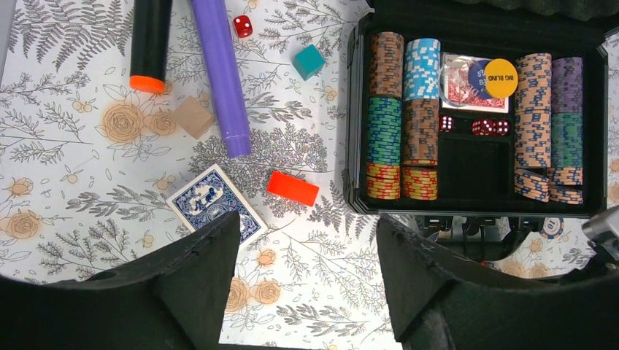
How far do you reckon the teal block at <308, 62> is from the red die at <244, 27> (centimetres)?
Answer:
8.1 centimetres
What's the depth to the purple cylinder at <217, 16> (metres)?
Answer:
0.320 metres
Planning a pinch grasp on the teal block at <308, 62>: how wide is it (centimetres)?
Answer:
3.1 centimetres
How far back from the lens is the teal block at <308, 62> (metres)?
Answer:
0.345 metres
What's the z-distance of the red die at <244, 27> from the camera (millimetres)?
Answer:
344 millimetres
